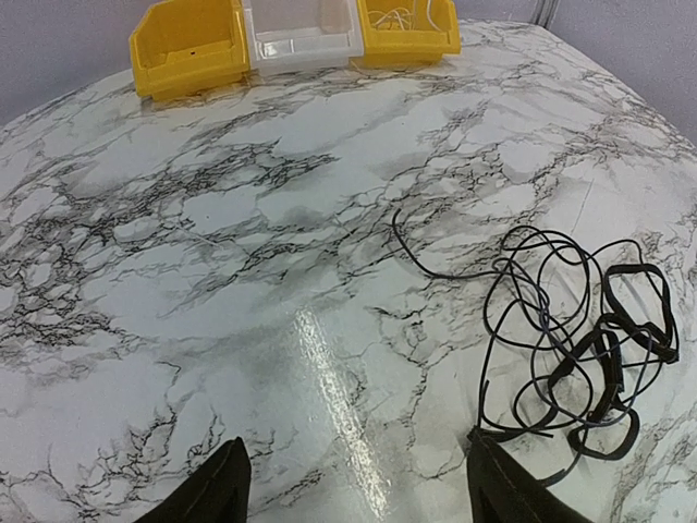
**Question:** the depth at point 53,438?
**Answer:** 0.151 m

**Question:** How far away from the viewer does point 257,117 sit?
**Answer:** 0.314 m

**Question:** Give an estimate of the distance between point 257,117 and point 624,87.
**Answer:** 0.583 m

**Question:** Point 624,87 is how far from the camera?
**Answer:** 0.452 m

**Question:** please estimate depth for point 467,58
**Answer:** 0.418 m

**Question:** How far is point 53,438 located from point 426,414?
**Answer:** 0.219 m

